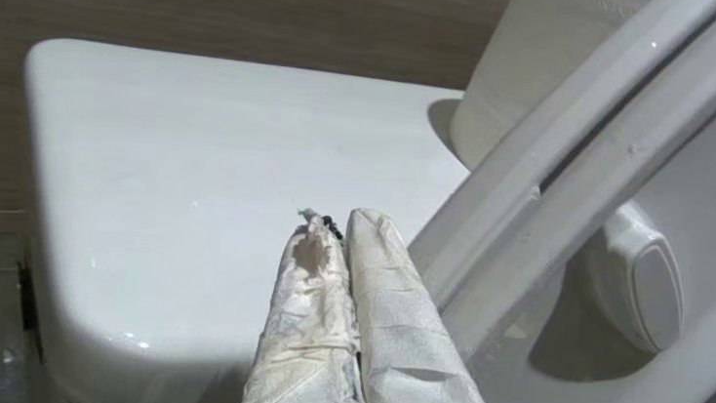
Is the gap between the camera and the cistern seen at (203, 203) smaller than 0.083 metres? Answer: no
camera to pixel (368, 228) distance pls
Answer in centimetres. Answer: around 11.6 centimetres
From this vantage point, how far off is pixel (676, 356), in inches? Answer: around 5.7 inches
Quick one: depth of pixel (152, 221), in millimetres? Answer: around 179 millimetres
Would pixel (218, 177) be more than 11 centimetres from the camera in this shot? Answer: yes
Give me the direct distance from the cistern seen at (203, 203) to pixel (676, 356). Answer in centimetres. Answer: around 13.3 centimetres
